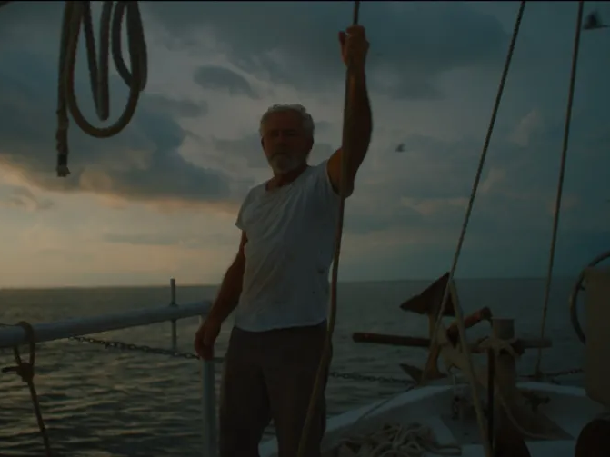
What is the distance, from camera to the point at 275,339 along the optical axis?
2.05 m

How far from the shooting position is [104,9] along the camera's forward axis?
69.1 inches

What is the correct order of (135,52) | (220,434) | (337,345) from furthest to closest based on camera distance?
1. (337,345)
2. (220,434)
3. (135,52)

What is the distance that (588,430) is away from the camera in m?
2.38

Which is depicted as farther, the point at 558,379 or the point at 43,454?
the point at 558,379

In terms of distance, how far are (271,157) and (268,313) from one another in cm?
59

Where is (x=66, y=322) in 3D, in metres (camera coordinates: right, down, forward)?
(-0.78, 0.31, 1.85)

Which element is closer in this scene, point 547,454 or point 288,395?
point 288,395

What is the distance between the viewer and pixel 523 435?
397cm

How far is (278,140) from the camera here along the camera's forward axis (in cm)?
217

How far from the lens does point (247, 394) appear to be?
212cm

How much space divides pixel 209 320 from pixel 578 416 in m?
3.82

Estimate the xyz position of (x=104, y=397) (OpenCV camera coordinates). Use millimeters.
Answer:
(-5453, 4582, 15387)

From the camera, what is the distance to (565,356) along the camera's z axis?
27.6 metres

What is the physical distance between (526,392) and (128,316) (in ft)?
13.0

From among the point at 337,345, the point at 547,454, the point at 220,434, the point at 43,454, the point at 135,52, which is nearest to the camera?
the point at 135,52

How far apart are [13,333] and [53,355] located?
1111 inches

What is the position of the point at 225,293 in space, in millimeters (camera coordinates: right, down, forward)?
(-332, 273, 2395)

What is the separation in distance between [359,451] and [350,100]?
9.51 ft

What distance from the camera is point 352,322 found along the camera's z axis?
2188 inches

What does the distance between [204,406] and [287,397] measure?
2.44ft

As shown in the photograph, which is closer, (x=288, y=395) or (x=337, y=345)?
(x=288, y=395)

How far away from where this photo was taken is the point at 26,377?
1815 mm
